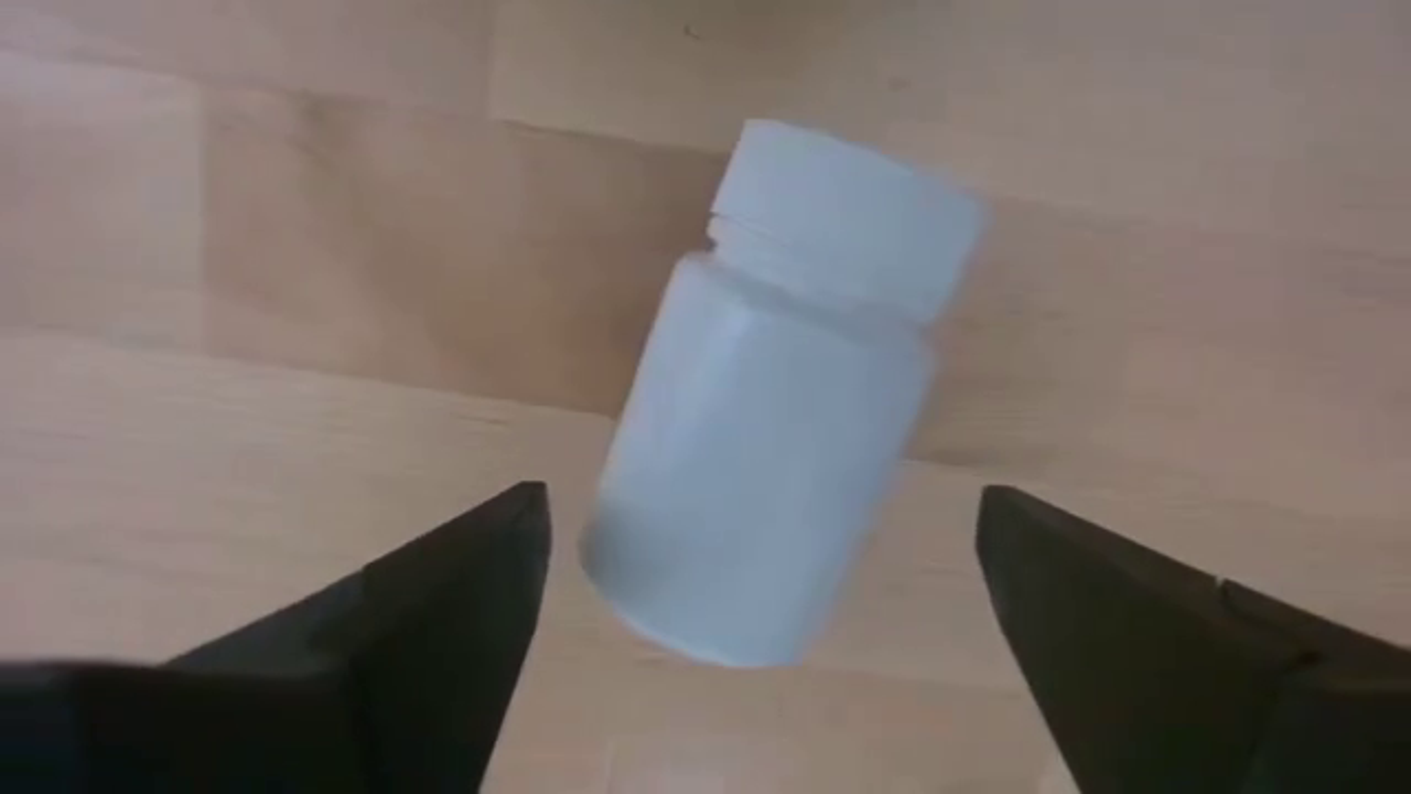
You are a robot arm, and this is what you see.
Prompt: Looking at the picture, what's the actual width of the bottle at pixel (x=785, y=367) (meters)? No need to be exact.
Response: ~0.04 meters.

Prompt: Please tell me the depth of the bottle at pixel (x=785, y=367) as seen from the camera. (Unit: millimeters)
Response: ~86 millimeters.

